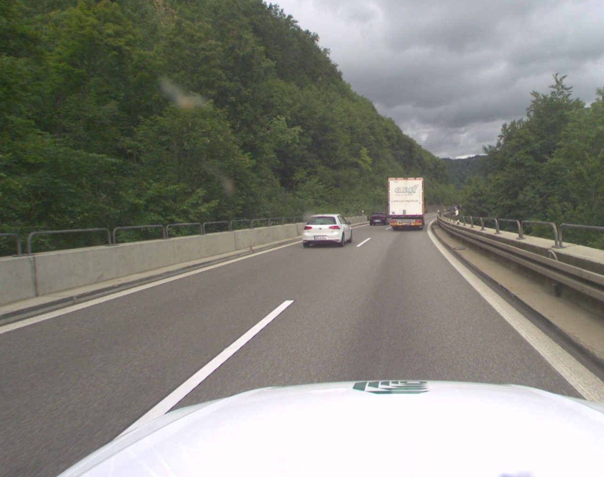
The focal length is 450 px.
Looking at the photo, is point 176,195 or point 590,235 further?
point 590,235

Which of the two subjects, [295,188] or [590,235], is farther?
[295,188]

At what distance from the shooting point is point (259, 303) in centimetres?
790

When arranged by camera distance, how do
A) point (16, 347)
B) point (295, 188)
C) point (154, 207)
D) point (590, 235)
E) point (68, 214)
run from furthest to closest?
point (295, 188), point (590, 235), point (154, 207), point (68, 214), point (16, 347)

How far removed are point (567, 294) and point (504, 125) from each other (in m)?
75.5

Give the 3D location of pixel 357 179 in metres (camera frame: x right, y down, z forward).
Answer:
(9.45, -9.54, 73.71)

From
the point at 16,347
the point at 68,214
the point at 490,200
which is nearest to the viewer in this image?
the point at 16,347

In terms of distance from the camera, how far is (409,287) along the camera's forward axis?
8683mm

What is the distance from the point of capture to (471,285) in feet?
28.4

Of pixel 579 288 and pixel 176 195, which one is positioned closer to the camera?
pixel 579 288

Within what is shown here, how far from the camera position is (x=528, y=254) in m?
7.68

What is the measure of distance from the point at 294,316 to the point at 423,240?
16.5 m

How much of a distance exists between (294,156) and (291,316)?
2436 inches

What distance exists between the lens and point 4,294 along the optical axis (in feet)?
27.1

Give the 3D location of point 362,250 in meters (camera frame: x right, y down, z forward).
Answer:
(2.47, 0.45, 17.59)

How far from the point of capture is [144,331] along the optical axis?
6447mm

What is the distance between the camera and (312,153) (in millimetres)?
67127

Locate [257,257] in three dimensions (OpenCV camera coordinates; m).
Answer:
(-1.39, 0.62, 16.15)

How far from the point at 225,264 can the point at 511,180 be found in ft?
148

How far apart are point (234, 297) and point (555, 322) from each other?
212 inches

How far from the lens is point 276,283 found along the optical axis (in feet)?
32.9

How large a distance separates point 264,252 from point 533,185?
42065mm

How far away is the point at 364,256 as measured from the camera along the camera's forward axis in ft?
50.3
